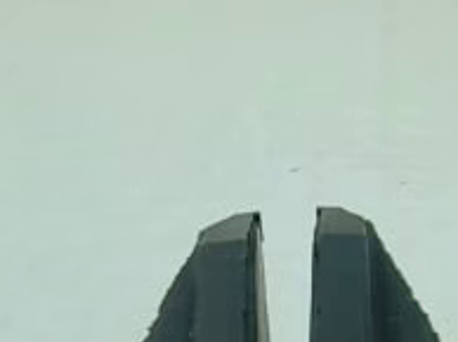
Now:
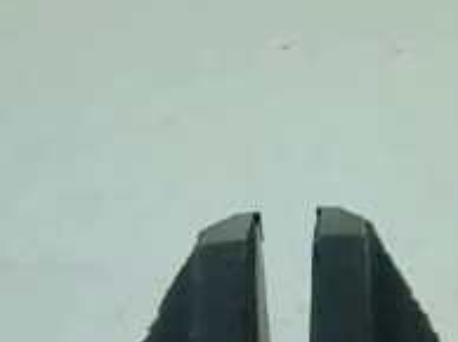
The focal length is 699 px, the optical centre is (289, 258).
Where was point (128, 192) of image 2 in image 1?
[133, 310]
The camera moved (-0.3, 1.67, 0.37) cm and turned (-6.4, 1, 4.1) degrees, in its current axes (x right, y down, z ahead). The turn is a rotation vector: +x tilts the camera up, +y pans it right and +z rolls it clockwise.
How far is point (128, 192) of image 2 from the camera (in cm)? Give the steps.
Match in image 1: (133, 310)
Lens distortion: small
Without the rotation = (133, 310) rotated by (6.4, -1, -4.1) degrees = (122, 243)
Disparity in y = 243 - 192 = 51 px
Pixels from centre = 243 - 258 = -15 px
Depth = (focal length * move down - pixels from centre * move ahead) / disparity = (699 * 1.67 - (-15) * 0.37) / 51 = (1167.33 - (-5.55)) / 51 = 1172.88 / 51 = 23.0 cm
